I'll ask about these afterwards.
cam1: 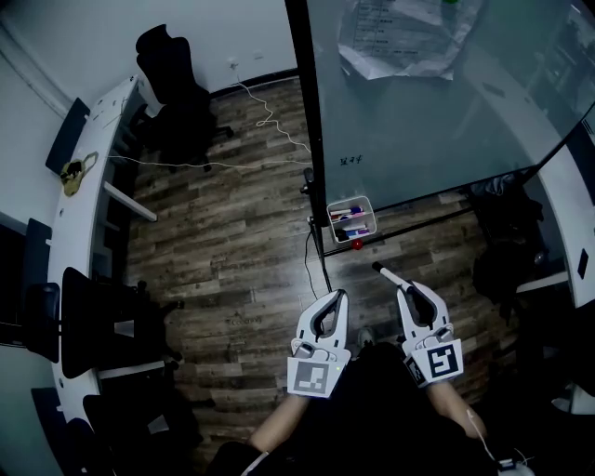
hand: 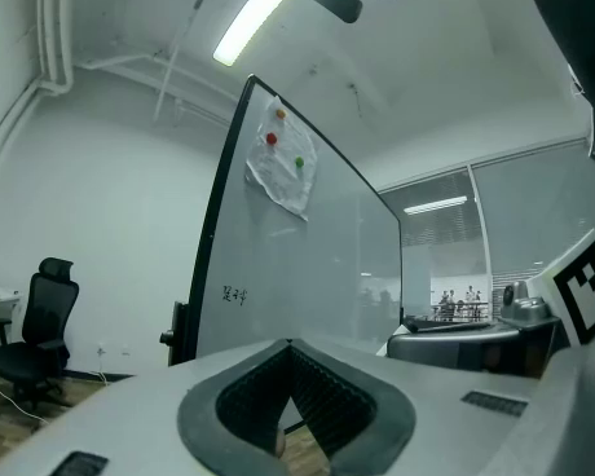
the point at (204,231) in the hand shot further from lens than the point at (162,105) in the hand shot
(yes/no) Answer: No.
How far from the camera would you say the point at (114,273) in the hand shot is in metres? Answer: 1.5 m.
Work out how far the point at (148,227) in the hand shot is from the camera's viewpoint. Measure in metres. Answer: 1.8 m.
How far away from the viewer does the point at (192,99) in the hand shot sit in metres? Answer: 2.0 m.
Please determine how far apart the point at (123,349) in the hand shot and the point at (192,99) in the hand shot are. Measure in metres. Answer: 3.0 m.
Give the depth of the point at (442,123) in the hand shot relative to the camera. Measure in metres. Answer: 1.7 m.
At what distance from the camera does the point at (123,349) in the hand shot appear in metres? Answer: 1.4 m.
